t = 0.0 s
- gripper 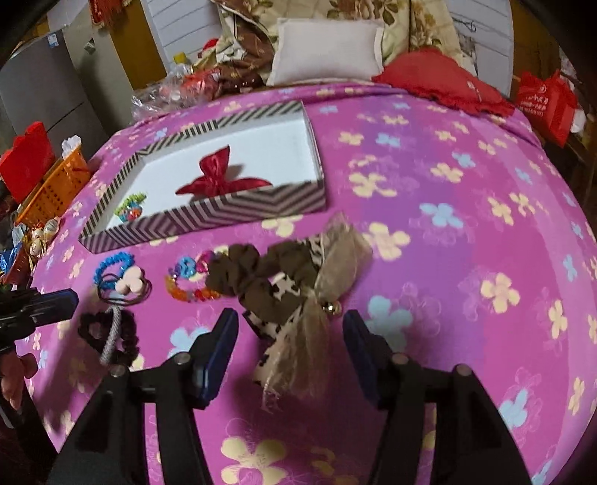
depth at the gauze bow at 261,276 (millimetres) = 148
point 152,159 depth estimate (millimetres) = 359
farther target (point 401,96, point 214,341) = point 401,96
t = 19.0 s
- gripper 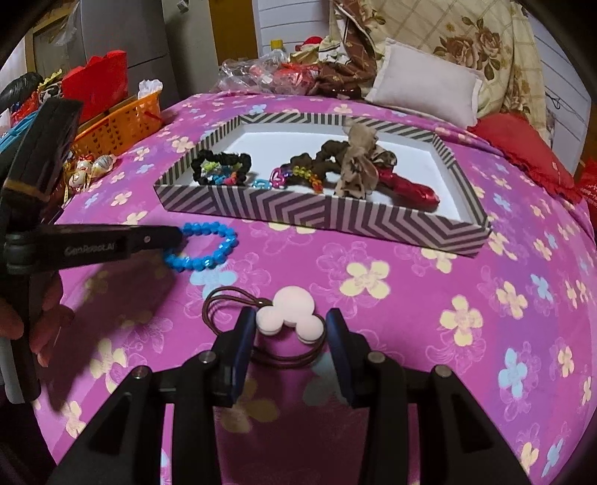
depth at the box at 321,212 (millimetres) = 175
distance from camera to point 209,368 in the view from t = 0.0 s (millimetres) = 73
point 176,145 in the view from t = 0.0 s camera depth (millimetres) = 346
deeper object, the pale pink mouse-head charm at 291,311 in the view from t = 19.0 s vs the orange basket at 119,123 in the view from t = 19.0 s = orange basket
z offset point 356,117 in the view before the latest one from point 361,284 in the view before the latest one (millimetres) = 162
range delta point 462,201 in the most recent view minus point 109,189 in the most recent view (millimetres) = -120
